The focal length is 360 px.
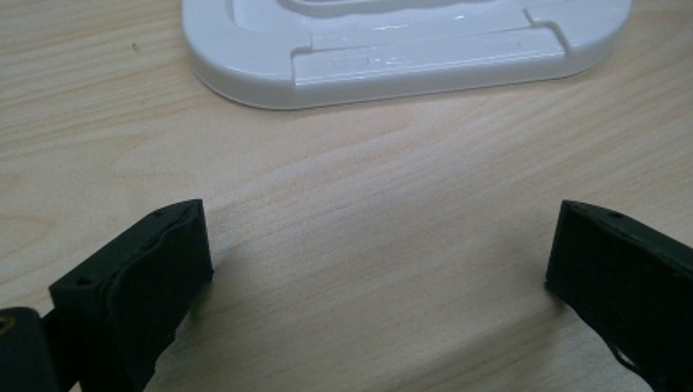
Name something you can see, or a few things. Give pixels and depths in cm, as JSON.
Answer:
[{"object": "white lid", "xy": [393, 49], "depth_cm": 12.0}]

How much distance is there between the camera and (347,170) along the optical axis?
11.2 centimetres

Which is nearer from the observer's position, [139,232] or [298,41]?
[139,232]

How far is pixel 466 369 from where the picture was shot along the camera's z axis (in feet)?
0.284

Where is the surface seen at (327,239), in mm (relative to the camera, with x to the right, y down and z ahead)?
(-5, 13, 102)

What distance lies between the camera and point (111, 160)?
114 mm

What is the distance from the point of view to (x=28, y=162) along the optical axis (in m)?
0.115

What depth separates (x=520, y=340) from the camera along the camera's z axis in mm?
89

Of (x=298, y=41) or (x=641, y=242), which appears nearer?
(x=641, y=242)

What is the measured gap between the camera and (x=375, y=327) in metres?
0.091

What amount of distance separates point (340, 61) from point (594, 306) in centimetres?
9.7

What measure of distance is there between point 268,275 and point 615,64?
0.145m

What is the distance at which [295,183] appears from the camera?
11.0 centimetres

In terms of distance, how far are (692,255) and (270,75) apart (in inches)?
4.32

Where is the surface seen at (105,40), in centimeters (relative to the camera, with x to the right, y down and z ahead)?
(-9.5, -6.2, 13.9)

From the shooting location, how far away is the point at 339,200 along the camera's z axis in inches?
4.23

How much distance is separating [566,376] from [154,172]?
12.9 cm
